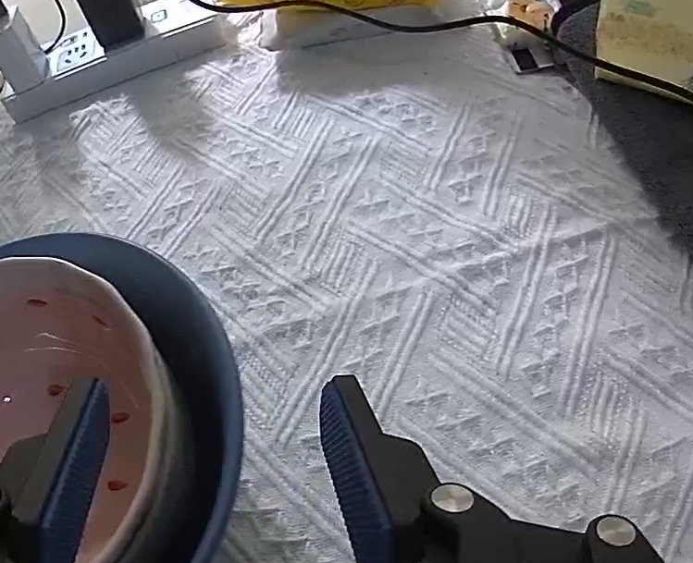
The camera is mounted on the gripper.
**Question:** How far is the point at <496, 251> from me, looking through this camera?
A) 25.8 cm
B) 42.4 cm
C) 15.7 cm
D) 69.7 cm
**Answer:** A

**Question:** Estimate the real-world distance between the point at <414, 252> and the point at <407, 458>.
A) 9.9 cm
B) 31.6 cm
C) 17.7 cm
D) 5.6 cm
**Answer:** C

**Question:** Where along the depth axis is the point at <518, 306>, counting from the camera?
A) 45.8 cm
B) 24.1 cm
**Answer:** B

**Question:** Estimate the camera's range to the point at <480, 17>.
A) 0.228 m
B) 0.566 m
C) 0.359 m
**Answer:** C

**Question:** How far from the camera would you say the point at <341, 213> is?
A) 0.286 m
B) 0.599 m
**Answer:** A

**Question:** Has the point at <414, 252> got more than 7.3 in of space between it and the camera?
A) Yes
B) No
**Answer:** A

